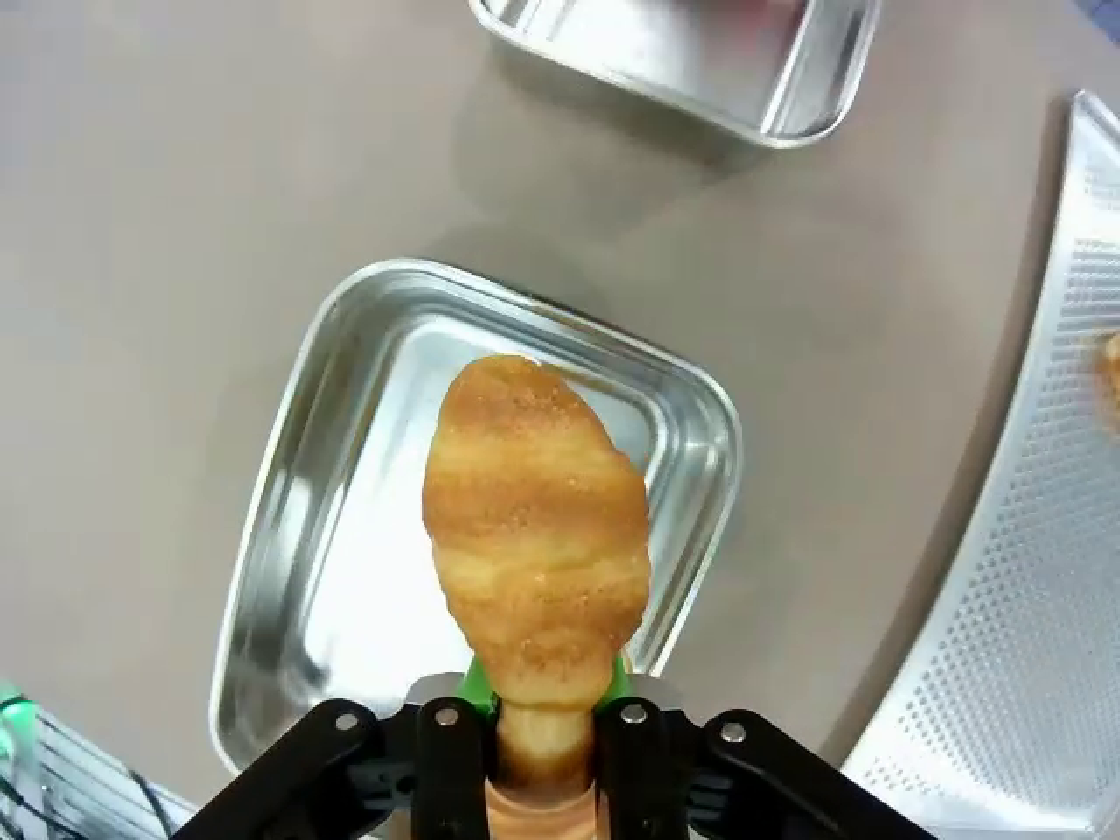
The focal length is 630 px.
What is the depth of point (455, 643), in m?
0.232
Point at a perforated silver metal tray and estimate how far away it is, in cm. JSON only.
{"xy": [989, 742], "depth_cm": 25.7}
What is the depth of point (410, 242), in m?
0.217
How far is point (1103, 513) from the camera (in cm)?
24.2
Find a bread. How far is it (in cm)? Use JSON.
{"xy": [534, 503], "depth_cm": 10.4}
